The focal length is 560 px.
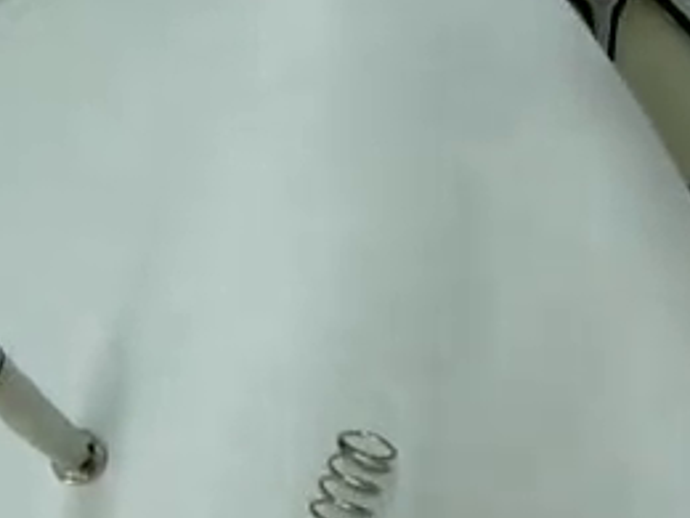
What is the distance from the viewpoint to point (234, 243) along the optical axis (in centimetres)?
18.8

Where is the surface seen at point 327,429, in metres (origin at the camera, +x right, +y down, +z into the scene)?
(-0.004, 0.045, 0.145)

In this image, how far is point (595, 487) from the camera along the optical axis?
0.134 m

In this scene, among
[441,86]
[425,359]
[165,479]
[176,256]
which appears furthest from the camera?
[441,86]

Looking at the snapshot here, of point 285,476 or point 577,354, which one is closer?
point 285,476

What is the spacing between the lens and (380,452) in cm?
14.1

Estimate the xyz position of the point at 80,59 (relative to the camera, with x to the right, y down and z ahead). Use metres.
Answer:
(-0.144, -0.117, 0.279)

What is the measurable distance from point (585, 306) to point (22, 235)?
0.673 ft

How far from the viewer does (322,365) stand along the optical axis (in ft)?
0.519

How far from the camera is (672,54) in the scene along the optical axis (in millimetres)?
1993

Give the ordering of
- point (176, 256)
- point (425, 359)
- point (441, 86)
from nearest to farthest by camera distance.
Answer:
point (425, 359) → point (176, 256) → point (441, 86)

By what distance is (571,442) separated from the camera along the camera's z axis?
14.3cm

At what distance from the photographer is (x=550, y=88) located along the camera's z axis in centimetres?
25.6

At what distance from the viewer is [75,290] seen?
0.574 ft

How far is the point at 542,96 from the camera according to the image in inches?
9.86

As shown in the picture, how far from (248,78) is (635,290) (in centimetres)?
18.9

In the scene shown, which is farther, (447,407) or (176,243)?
(176,243)

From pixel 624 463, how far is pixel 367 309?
0.296 feet

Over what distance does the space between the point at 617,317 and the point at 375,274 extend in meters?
0.082

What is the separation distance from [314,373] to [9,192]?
0.157 metres

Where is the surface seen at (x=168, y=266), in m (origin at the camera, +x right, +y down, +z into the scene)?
(-0.058, 0.002, 0.181)

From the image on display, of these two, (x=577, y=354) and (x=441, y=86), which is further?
(x=441, y=86)

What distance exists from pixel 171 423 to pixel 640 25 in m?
2.707
